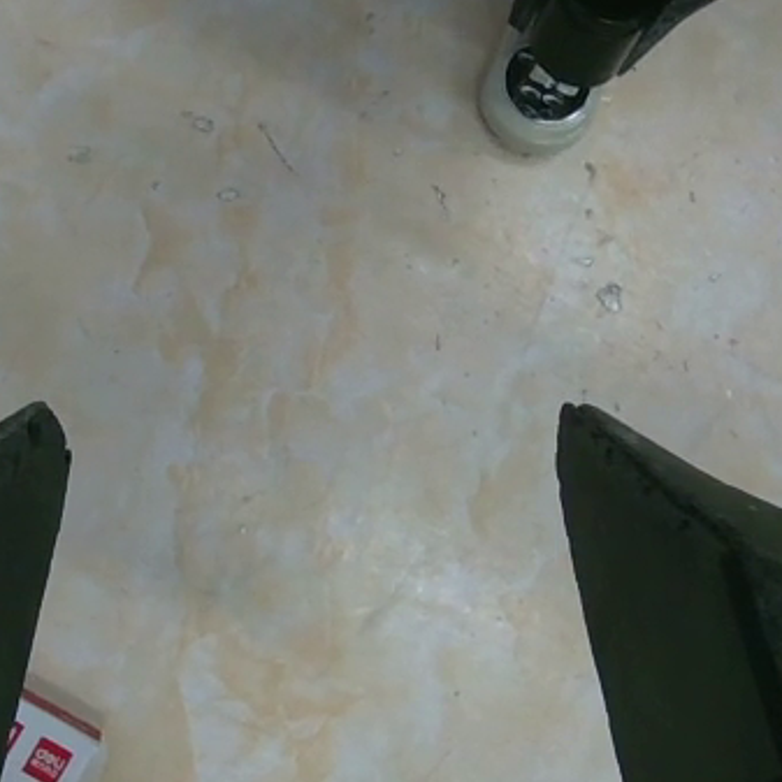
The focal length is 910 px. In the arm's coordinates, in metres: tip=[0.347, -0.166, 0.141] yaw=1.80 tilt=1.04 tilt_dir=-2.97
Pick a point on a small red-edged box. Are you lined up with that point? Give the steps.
Small red-edged box: pixel (54, 741)
Where the gripper would land if lowered straight down: (279, 449)
Gap right in the picture ≈ -0.062 m
Gap up in the picture ≈ -0.079 m
Picture right, in the arm's axes = (cos(yaw), sin(yaw)) = (cos(1.80), sin(1.80)) = (-0.227, 0.974)
Picture up, in the arm's axes = (-sin(yaw), cos(yaw)) = (-0.974, -0.227)
Move = gap right × picture right + gap up × picture up = -0.062 × (-0.227, 0.974) + (-0.079) × (-0.974, -0.227) = (0.091, -0.042) m
New position = tip + move = (0.347, -0.166) + (0.091, -0.042) = (0.438, -0.208) m
Distance to move = √(0.091² + (-0.042)²) = 0.100 m
Lined up (within 0.02 m)? 0.100 ≥ 0.02, so no
